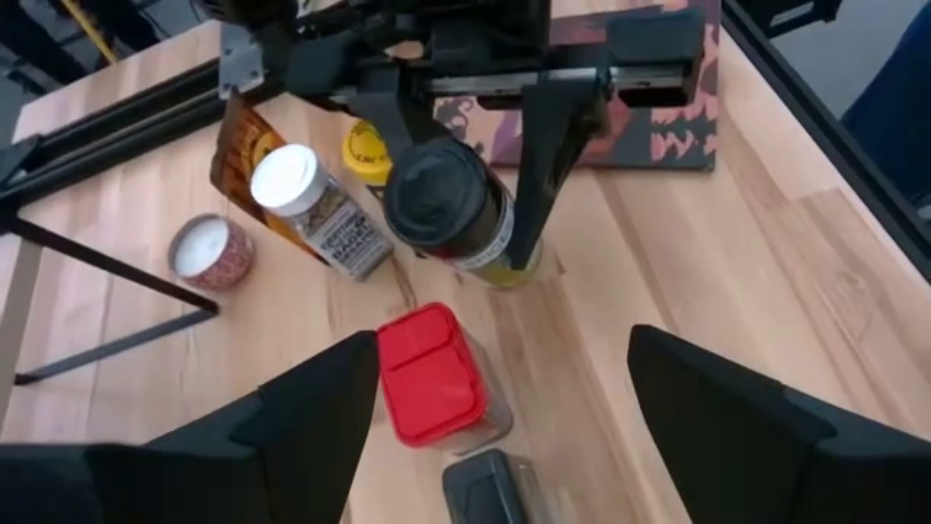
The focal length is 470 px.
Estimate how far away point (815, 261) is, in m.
0.282
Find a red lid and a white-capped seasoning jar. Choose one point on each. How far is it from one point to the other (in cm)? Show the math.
Red lid: at (431, 379), depth ≈ 23.0 cm
White-capped seasoning jar: at (296, 188), depth ≈ 27.3 cm
Gap across the image ≈ 13.0 cm
Depth gap = 27.3 - 23.0 = 4.3 cm
Distance = √(gap across the image² + depth gap²) = √(13.0² + 4.3²) = 13.7 cm
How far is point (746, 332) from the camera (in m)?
0.276
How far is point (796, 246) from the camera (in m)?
0.288
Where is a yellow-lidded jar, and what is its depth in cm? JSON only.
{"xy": [367, 159], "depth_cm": 26.5}
